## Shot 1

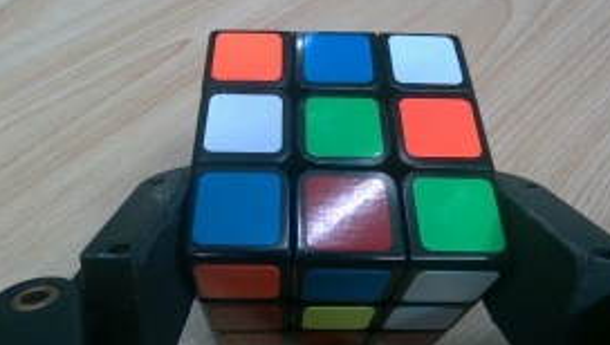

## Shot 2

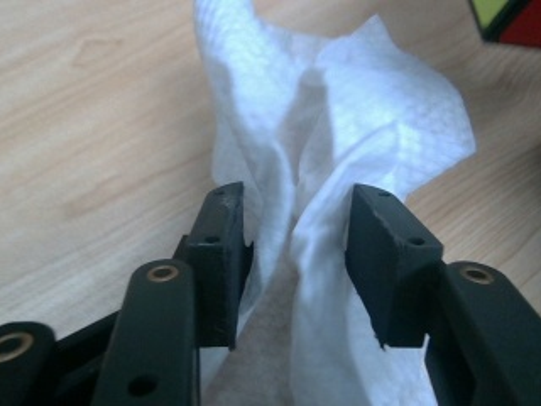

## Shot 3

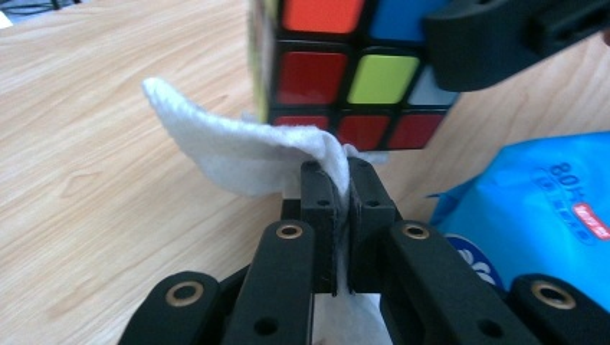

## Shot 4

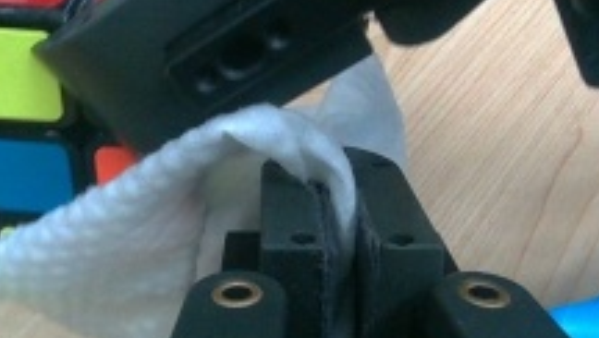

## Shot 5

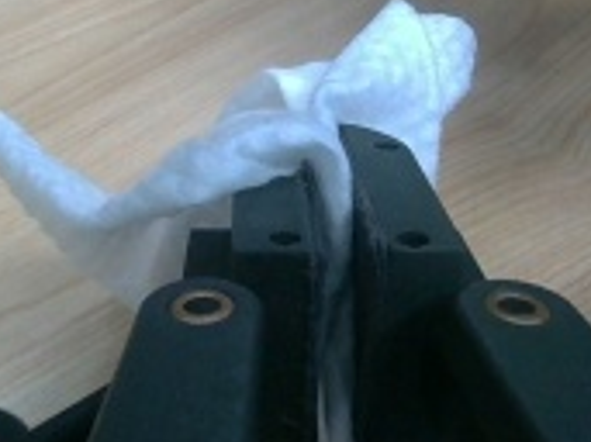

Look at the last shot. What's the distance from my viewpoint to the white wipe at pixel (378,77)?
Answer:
105mm
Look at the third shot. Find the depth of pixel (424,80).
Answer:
81mm
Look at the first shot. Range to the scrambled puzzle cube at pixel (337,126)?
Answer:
88mm
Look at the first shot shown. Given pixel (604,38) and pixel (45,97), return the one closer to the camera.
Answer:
pixel (45,97)
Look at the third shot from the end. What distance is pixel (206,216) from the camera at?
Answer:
162mm
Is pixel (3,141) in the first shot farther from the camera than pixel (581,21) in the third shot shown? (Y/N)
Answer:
Y
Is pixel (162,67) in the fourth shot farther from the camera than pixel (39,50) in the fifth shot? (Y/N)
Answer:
N
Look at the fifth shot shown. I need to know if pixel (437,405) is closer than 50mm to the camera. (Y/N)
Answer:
N
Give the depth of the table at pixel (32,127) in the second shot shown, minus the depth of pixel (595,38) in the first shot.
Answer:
-67mm
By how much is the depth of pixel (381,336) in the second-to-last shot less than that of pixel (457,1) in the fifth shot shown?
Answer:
140mm
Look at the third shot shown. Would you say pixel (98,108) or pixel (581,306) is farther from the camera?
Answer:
pixel (98,108)
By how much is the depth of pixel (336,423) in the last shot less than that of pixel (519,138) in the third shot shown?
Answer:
117mm
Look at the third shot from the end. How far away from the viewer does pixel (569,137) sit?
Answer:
104mm
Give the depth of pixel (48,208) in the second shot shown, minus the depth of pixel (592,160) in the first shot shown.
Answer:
-47mm
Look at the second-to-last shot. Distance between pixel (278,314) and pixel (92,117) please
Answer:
35mm
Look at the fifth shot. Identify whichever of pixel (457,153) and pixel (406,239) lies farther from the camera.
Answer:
pixel (457,153)
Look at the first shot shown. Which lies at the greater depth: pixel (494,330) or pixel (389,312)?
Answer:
pixel (494,330)
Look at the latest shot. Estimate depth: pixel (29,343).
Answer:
155mm
